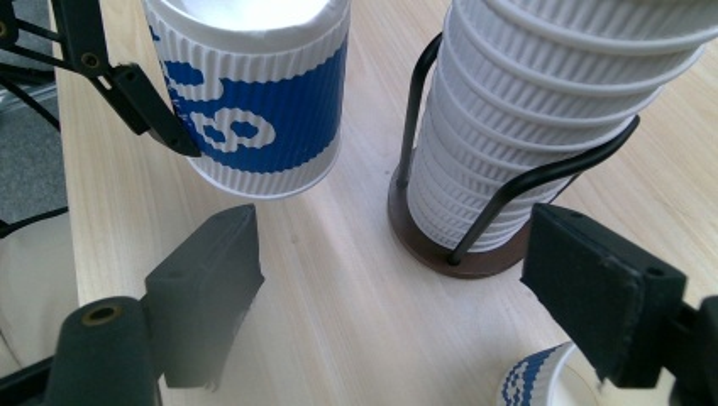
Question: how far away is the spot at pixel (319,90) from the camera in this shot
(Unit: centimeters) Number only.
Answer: 12.2

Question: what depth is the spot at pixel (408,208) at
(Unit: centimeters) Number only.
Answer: 25.2

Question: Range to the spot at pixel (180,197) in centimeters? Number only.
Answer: 27.8

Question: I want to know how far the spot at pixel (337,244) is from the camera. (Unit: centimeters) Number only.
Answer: 25.9

